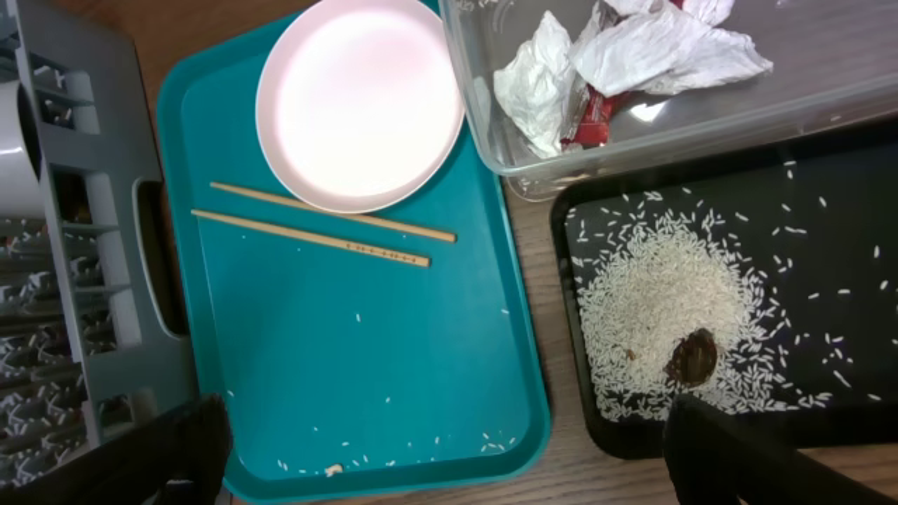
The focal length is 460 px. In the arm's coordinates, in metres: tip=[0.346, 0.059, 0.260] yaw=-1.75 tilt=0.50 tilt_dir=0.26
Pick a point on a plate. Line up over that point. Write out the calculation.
Plate: at (359, 111)
Going straight down, the gripper lands at: (524, 305)
Gap right in the picture ≈ -0.141 m
Gap up in the picture ≈ 0.160 m
Picture right, in the arm's axes = (cos(yaw), sin(yaw)) = (cos(-1.75), sin(-1.75)) = (-0.178, -0.984)
Picture up, in the arm's axes = (-sin(yaw), cos(yaw)) = (0.984, -0.178)
Move = gap right * picture right + gap up * picture up = -0.141 * (-0.178, -0.984) + 0.160 * (0.984, -0.178) = (0.183, 0.110) m
Goal = tip + move = (0.346, 0.059) + (0.183, 0.110) = (0.529, 0.169) m
Distance to move = sqrt(0.183^2 + 0.110^2) = 0.214 m
Lined up to begin with (within 0.02 m)? 0.214 >= 0.02, so no
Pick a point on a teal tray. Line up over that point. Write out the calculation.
Teal tray: at (366, 352)
Going straight down, the gripper lands at: (524, 305)
Gap right in the picture ≈ -0.133 m
Gap up in the picture ≈ -0.045 m
Picture right, in the arm's axes = (cos(yaw), sin(yaw)) = (cos(-1.75), sin(-1.75)) = (-0.178, -0.984)
Picture up, in the arm's axes = (-sin(yaw), cos(yaw)) = (0.984, -0.178)
Move = gap right * picture right + gap up * picture up = -0.133 * (-0.178, -0.984) + (-0.045) * (0.984, -0.178) = (-0.021, 0.139) m
Goal = tip + move = (0.346, 0.059) + (-0.021, 0.139) = (0.325, 0.198) m
Distance to move = sqrt((-0.021)^2 + 0.139^2) = 0.141 m
Lined up to begin with (within 0.02 m)? 0.141 >= 0.02, so no
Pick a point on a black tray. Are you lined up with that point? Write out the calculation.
Black tray: at (846, 159)
Going straight down, the gripper lands at: (524, 305)
Gap right in the picture ≈ 0.211 m
Gap up in the picture ≈ 0.101 m
Picture right, in the arm's axes = (cos(yaw), sin(yaw)) = (cos(-1.75), sin(-1.75)) = (-0.178, -0.984)
Picture up, in the arm's axes = (-sin(yaw), cos(yaw)) = (0.984, -0.178)
Move = gap right * picture right + gap up * picture up = 0.211 * (-0.178, -0.984) + 0.101 * (0.984, -0.178) = (0.062, -0.226) m
Goal = tip + move = (0.346, 0.059) + (0.062, -0.226) = (0.408, -0.167) m
Distance to move = sqrt(0.062^2 + (-0.226)^2) = 0.234 m
Lined up (within 0.02 m)? 0.234 >= 0.02, so no
